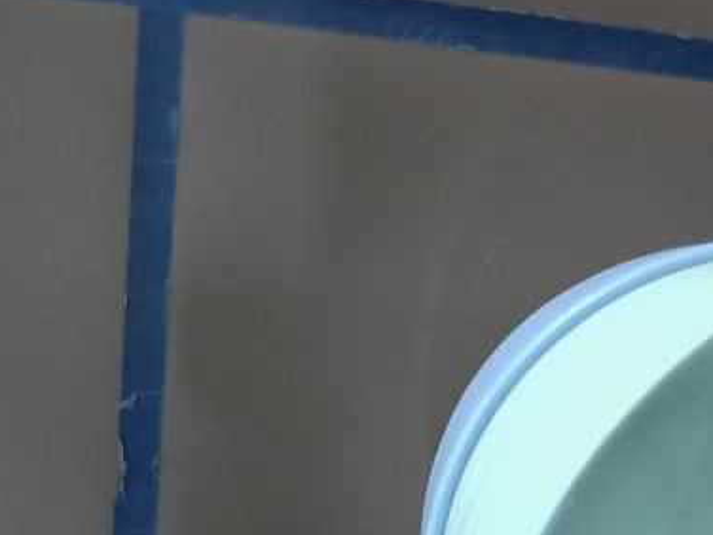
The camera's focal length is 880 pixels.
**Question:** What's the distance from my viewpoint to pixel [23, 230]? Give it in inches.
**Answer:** 8.0 in

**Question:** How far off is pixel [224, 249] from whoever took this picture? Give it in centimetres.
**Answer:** 20.9 cm

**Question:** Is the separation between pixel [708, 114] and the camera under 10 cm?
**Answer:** No

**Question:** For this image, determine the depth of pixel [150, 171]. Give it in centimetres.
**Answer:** 20.4 cm

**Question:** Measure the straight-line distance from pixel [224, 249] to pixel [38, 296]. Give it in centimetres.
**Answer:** 4.4 cm

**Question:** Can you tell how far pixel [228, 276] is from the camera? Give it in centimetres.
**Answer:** 21.0 cm

